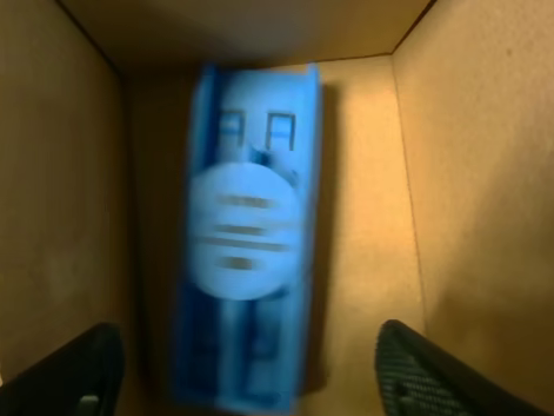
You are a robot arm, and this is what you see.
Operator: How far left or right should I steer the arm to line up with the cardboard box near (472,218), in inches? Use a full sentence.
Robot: The side offset from the fingertips to the cardboard box near (472,218) works out to 3.1 inches to the right.
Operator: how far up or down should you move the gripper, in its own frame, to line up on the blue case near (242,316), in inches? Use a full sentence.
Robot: The up/down move of the end effector in its own frame that lines it up with the blue case near (242,316) is 1.3 inches down.
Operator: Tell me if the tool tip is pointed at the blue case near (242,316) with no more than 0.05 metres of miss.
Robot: yes
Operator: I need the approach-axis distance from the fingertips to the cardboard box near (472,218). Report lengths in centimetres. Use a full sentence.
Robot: The gripper's remaining advance to be level with the cardboard box near (472,218) is 5.1 centimetres.
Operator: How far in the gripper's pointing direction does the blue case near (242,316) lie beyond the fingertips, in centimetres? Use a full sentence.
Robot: Measured along the approach axis, the fingertips are short of the blue case near (242,316) by 5.1 centimetres.
